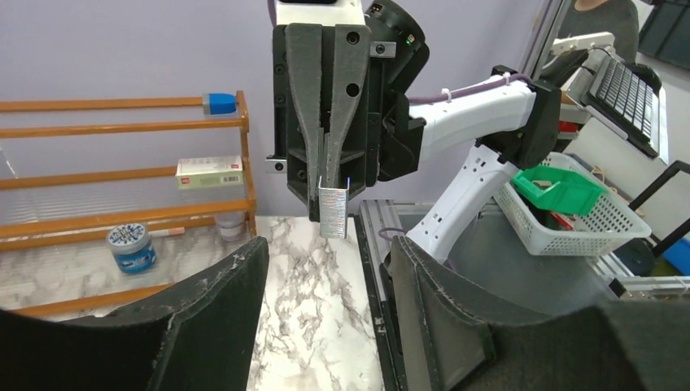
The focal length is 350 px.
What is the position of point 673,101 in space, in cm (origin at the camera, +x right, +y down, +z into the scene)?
(197.9, -59.7, 212.5)

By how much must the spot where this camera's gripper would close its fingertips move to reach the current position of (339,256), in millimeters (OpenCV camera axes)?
(-11, 101, 600)

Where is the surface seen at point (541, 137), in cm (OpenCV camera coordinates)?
(25.2, -8.1, 45.6)

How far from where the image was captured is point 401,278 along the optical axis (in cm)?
12.1

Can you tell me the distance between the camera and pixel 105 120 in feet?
1.88

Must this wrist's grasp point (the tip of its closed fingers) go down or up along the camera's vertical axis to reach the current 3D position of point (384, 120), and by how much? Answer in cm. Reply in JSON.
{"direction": "up", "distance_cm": 9.2}

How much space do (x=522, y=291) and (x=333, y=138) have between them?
676 millimetres

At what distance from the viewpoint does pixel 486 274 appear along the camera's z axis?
74.0 cm

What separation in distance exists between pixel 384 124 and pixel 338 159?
0.16 meters

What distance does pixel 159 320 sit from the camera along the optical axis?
0.209ft

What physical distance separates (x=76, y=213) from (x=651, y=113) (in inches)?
42.33

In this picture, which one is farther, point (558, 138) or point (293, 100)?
point (558, 138)

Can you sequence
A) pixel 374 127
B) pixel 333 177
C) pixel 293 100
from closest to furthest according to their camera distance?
pixel 333 177, pixel 293 100, pixel 374 127

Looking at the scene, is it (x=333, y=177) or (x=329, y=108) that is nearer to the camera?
(x=333, y=177)

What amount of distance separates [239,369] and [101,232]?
757 millimetres

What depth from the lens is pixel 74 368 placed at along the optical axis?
0.05m

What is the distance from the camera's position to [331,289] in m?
0.68

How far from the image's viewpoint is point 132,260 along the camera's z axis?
0.62m

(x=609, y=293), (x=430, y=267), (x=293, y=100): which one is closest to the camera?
(x=430, y=267)

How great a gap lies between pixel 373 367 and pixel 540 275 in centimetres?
43.4

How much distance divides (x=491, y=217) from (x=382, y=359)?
494mm

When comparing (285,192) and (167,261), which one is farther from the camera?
(285,192)

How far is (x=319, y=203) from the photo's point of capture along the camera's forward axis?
0.536 ft

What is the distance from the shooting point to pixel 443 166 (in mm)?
872

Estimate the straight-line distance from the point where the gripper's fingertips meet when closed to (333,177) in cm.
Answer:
3.8

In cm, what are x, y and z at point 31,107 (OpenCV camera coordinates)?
(-47.6, -13.8, 52.4)

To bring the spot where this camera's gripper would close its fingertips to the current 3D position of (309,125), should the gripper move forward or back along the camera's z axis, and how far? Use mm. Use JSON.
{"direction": "forward", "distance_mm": 40}
